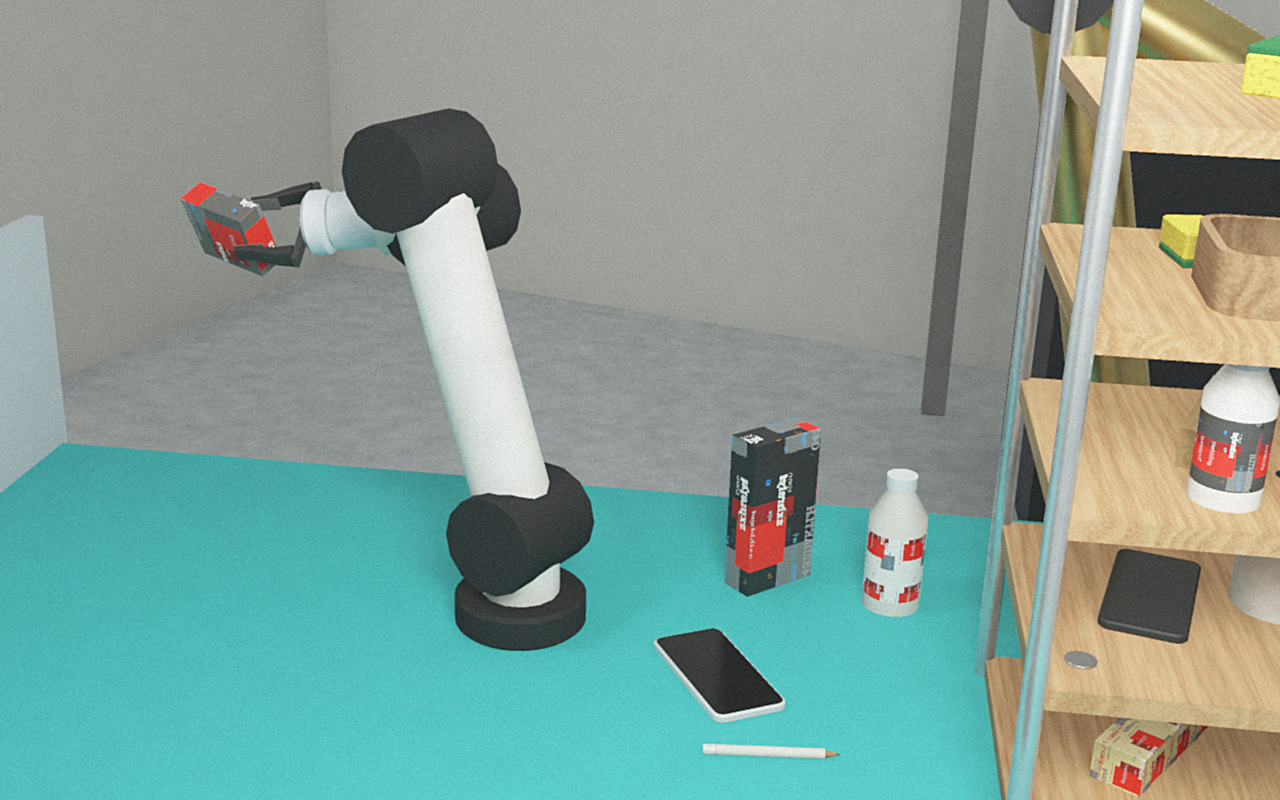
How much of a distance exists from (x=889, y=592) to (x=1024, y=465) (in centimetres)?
178.2

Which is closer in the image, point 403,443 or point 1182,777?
point 1182,777

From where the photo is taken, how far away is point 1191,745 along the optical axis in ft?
4.41

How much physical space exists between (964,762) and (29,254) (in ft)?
3.90

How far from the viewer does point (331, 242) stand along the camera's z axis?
157.4 centimetres

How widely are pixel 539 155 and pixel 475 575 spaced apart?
3184 millimetres

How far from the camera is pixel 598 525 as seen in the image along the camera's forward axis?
5.752 ft

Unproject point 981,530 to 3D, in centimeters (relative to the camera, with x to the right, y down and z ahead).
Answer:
(38.5, 14.7, 177.0)

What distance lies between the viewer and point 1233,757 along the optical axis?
52.26 inches

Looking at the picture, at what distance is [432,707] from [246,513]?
465 mm

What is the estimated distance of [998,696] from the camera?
1407 millimetres

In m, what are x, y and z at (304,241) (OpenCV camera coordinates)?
(-0.336, -0.159, 1.575)

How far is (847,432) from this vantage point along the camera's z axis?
374.4 centimetres

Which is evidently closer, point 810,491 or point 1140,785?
point 1140,785

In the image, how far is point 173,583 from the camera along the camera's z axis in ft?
5.24

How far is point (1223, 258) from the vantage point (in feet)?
3.57

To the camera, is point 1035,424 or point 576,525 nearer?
point 1035,424

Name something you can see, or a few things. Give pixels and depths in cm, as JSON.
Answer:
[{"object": "bottle", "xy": [895, 548], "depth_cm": 155.0}, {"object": "pen", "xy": [767, 751], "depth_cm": 133.4}]
